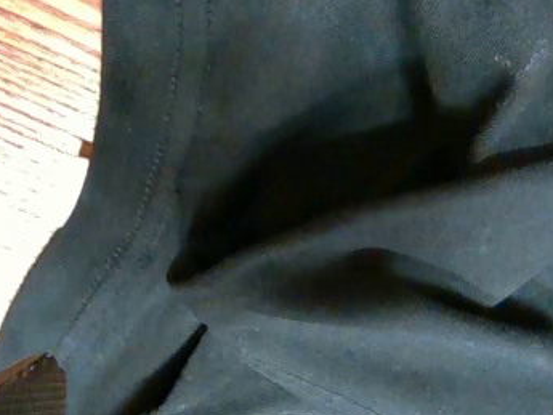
(1) Figure out the depth difference between pixel [183, 330] and the closer pixel [124, 53]
(1) 4.2 cm
(2) 2.6 cm
Solution: 1
(2) Compute the norm of the vector from pixel [183, 330] to pixel [306, 189].
(1) 25.8 cm
(2) 10.6 cm
(3) 6.8 cm
(4) 16.5 cm
Solution: 3
(3) What's the distance between pixel [316, 63] and pixel [124, 53]?
(1) 8.9 cm
(2) 5.0 cm
Solution: 2
(4) Give the 3D distance separating pixel [351, 212] and pixel [407, 186]. Give it in centimetres.
Solution: 1.8 cm
(5) distance camera pixel [407, 186]
(1) 30.2 cm
(2) 14.7 cm
(3) 7.2 cm
Solution: 2
(6) Does pixel [316, 63] fall at a range of less than 23 cm from the camera?
(1) No
(2) Yes
Solution: 2
